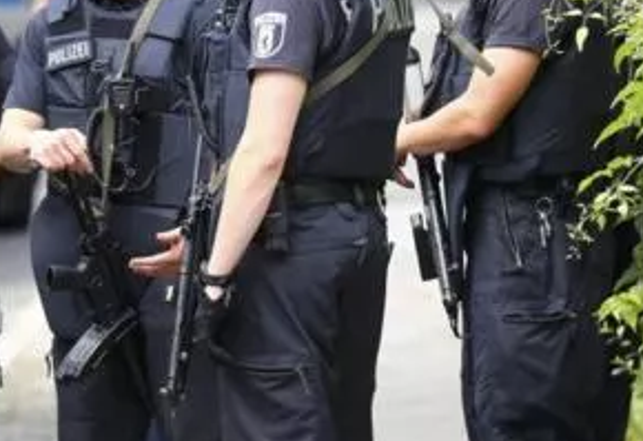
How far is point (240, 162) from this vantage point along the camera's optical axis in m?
13.8

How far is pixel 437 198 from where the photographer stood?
51.8 feet

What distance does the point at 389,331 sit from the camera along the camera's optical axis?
28793 millimetres

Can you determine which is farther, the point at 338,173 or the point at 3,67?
the point at 3,67

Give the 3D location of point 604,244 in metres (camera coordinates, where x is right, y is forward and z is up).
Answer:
(0.64, 15.44, -0.06)

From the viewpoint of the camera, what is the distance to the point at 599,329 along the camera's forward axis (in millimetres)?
15259

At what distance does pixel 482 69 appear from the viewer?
49.2 feet

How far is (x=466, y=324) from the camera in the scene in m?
15.6

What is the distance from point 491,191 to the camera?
15397mm

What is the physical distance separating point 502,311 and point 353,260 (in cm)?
113

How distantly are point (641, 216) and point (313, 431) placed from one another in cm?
110

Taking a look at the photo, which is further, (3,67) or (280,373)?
(3,67)

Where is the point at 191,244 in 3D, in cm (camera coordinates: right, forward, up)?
(-27, 1422, -5)

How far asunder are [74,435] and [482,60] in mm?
1388

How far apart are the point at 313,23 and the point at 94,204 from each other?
59.9 inches

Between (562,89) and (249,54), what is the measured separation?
4.64 feet

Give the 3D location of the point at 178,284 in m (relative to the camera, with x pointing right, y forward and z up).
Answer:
(-0.30, 14.49, -0.14)

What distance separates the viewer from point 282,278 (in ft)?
46.4

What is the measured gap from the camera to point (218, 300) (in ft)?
45.8

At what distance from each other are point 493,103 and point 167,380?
103 centimetres
